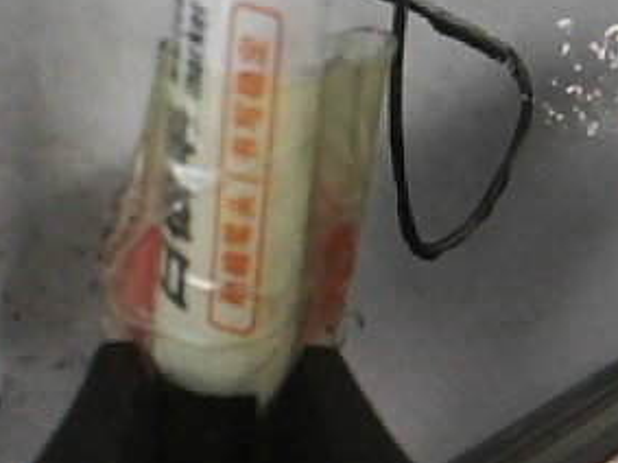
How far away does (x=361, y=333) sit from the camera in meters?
0.193

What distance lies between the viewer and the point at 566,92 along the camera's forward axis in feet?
0.700

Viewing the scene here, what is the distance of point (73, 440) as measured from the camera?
0.302ft

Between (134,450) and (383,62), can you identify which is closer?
(134,450)

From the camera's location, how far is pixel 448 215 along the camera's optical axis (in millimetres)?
200

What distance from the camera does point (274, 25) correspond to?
3.89 inches

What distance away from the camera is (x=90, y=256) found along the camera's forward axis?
0.486ft

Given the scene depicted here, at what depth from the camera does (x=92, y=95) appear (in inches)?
5.53

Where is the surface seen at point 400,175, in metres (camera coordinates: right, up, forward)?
(0.016, 0.010, 0.187)

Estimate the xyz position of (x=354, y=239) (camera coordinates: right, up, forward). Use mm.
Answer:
(6, -1, 134)

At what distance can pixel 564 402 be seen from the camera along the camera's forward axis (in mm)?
242

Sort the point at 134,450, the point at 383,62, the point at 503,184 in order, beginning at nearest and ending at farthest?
the point at 134,450
the point at 383,62
the point at 503,184

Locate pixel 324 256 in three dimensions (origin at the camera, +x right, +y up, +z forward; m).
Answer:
(0.002, -0.003, 0.127)

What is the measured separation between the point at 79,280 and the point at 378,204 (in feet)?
0.192

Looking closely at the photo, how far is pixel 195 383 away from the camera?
11.1cm

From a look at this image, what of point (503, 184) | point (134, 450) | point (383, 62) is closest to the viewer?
point (134, 450)

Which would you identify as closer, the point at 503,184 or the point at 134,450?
the point at 134,450

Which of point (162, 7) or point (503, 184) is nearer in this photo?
point (162, 7)

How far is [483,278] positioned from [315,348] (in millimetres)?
103

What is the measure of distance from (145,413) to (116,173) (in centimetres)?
5.5

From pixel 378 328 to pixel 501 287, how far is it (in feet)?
0.110

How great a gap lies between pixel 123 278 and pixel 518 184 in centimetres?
10.9

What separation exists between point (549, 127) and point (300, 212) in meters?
0.114
